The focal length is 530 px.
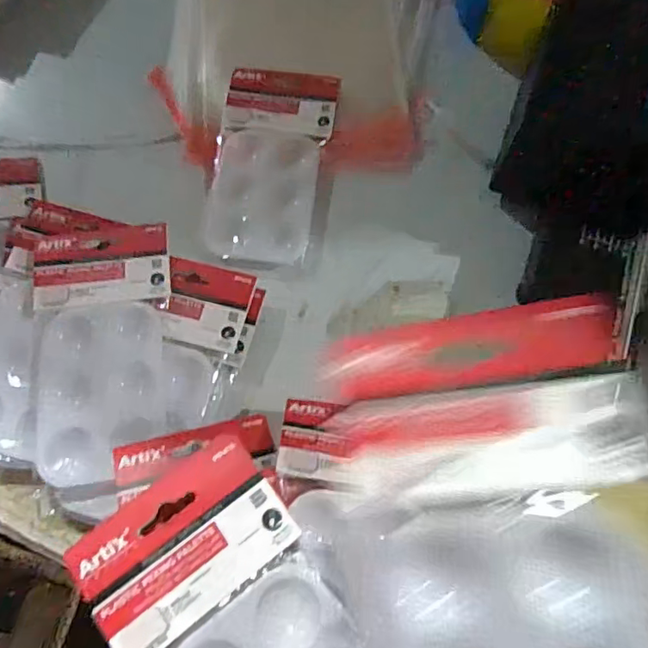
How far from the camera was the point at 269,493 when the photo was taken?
28.5cm

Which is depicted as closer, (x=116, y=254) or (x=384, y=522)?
(x=384, y=522)

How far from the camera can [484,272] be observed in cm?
42.8

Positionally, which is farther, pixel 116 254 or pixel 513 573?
pixel 116 254

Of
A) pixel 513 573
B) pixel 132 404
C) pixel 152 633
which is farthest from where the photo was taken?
pixel 132 404

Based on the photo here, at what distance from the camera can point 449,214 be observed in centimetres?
44.7

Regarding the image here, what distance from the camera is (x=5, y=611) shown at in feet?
2.389

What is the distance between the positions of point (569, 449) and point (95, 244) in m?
0.358

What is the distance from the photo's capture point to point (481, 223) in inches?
17.30

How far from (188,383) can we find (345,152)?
238 millimetres

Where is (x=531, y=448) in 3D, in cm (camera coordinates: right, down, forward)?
(7.0, 4.2, 18.6)

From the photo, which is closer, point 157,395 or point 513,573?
point 513,573

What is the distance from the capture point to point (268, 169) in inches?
17.78

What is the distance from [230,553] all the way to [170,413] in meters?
0.130

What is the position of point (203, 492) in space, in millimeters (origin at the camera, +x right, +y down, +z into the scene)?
(-64, 88, 283)

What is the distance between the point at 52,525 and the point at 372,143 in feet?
1.292

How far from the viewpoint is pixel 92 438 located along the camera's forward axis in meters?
0.365

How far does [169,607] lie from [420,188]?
355 mm

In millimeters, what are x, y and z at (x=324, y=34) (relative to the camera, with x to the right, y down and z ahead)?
(1, -283, 502)

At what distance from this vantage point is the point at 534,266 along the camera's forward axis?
0.414 meters

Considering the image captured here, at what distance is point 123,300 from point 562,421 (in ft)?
1.037

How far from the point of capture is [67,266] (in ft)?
1.311

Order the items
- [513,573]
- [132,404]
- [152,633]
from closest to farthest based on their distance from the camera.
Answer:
[513,573] < [152,633] < [132,404]
